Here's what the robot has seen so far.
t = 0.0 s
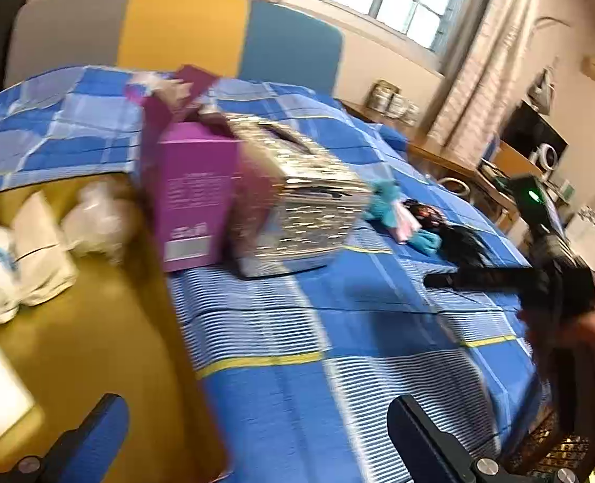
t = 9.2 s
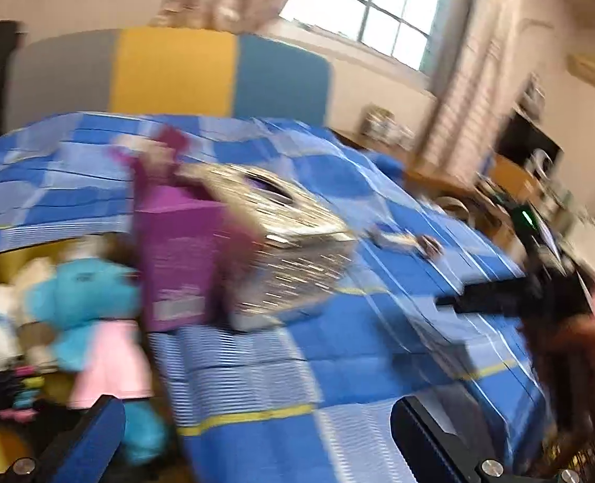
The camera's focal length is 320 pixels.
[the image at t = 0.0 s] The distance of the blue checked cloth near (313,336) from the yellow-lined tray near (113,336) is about 15 cm.
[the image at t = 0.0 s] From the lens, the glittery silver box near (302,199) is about 25 cm away.
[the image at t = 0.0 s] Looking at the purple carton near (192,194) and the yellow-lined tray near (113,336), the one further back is the purple carton.
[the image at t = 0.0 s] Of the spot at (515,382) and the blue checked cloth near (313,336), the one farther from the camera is the spot at (515,382).
